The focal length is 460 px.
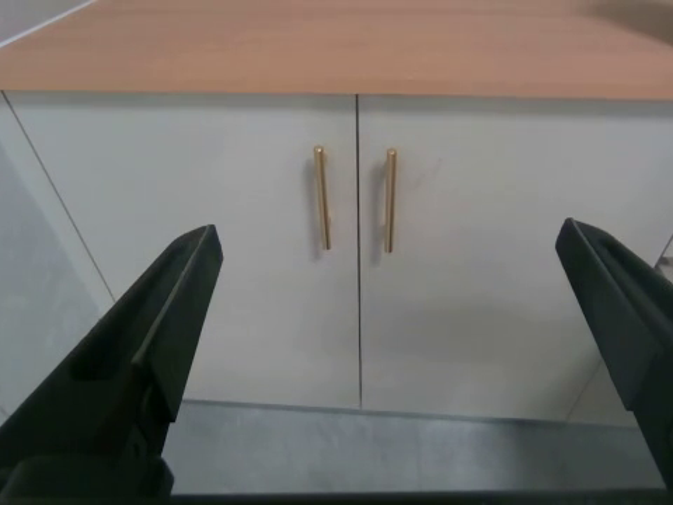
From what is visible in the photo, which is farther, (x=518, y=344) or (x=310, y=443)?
(x=310, y=443)

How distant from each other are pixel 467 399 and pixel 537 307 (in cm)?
26.0

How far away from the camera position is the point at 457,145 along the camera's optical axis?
1.562 ft

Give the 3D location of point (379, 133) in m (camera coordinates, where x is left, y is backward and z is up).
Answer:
(-0.045, -0.478, 0.124)

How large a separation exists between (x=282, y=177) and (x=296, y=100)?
0.317ft

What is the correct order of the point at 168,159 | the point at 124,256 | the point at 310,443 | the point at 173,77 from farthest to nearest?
1. the point at 310,443
2. the point at 124,256
3. the point at 168,159
4. the point at 173,77

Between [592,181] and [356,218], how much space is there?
26.8cm

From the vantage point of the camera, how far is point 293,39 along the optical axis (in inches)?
21.22

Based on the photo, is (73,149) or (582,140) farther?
(73,149)

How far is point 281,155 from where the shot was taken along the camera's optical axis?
1.669ft

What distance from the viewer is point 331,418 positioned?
3.164ft

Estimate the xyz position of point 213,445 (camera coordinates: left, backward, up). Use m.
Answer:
(0.250, -0.935, -0.394)

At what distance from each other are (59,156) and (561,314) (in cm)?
68.2

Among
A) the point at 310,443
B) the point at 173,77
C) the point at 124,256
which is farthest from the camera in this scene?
the point at 310,443

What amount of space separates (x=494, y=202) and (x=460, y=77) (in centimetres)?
15.6

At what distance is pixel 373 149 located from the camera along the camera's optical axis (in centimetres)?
49.0

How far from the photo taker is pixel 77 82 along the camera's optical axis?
0.470 metres

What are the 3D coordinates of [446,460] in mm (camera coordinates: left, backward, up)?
(-219, -890, -415)

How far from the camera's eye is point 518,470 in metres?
0.866

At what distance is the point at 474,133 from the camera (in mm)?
465

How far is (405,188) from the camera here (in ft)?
1.708

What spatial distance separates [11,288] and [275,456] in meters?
0.573
